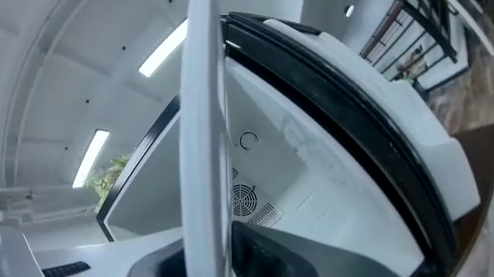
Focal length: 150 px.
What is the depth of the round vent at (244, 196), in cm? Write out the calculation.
Real size ≈ 7.9 cm
Endpoints: (244, 184), (244, 216)
Apparent size = 216 - 184 = 32 px
Distance = focal length * real size / apparent size = 150 * 7.9 / 32 = 37.0 cm
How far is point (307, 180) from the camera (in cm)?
33.1
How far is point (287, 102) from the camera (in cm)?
16.1
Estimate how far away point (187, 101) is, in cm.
6.0
